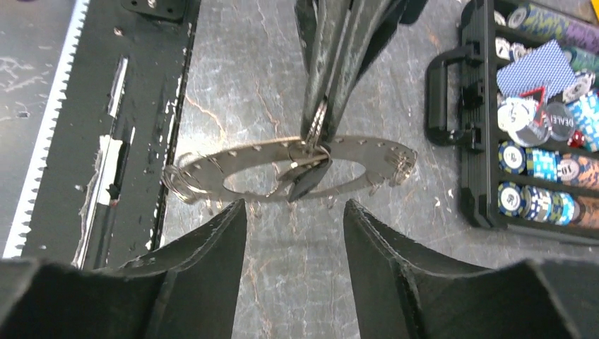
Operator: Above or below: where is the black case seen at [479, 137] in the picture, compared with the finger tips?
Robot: above
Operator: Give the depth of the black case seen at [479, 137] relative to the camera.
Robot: 36.5 centimetres
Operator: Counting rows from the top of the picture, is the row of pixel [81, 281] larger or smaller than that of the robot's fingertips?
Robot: larger
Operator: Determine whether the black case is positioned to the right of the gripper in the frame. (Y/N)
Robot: Y
